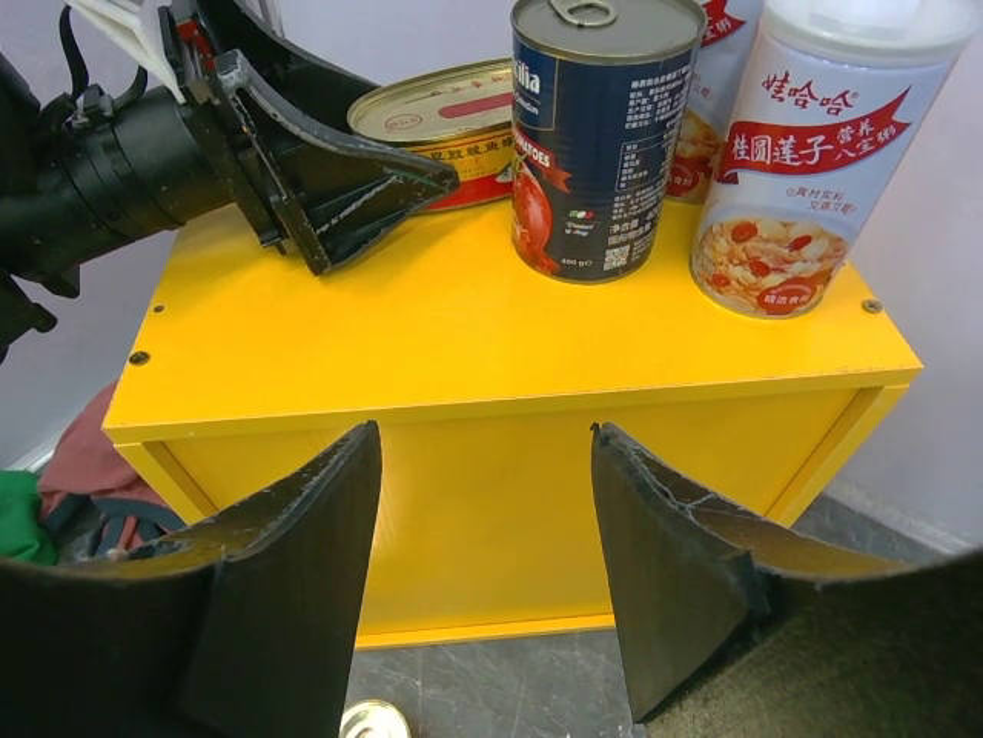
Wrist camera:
Should the operator aim the camera further left or right to push the tin at 845,77 out of the frame sooner? Left
Which side of centre, left or right, is the only one the tin at 845,77 is absent from? Left
